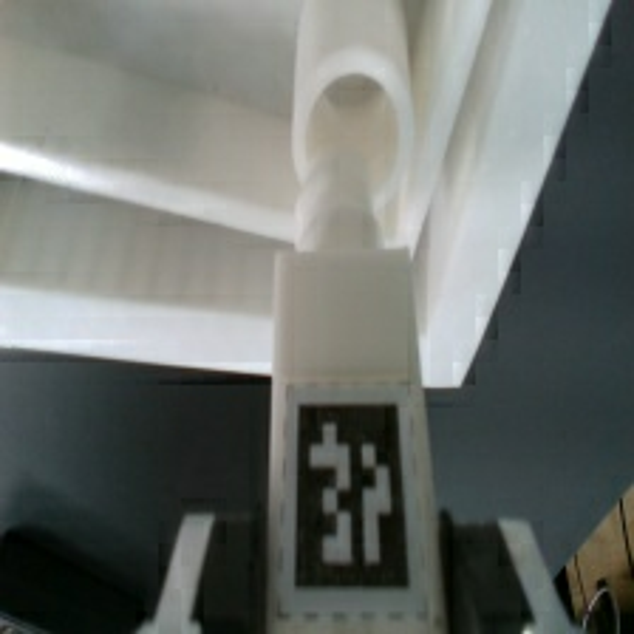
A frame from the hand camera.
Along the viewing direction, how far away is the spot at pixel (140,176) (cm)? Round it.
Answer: 13 cm
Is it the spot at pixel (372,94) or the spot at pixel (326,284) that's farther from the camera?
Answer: the spot at pixel (372,94)
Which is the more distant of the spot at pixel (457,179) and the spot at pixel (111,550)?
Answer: the spot at pixel (111,550)
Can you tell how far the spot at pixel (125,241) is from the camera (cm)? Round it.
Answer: 16 cm
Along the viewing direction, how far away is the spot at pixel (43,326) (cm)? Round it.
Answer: 16 cm
